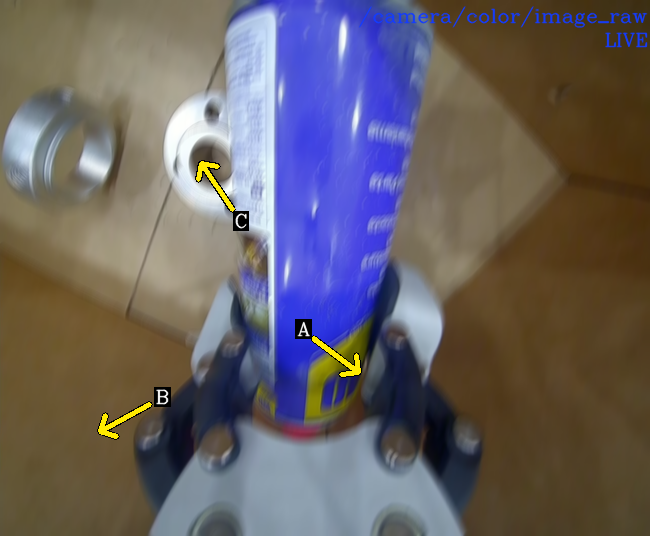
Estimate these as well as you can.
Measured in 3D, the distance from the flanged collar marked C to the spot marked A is 5.1in.
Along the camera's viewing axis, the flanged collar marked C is 5.0in out.
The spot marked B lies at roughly 4.6in from the camera.
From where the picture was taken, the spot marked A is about 4.3in away.
